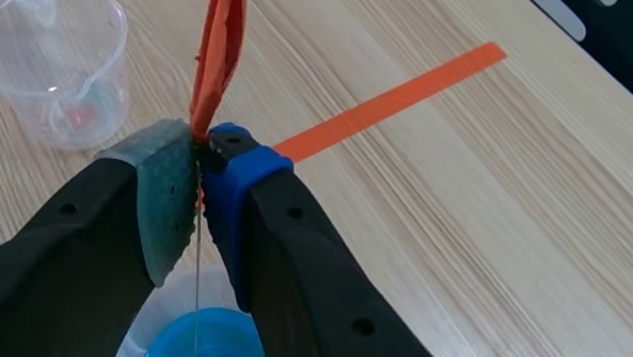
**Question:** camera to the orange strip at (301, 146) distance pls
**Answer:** Roughly 0.420 m from the viewpoint.

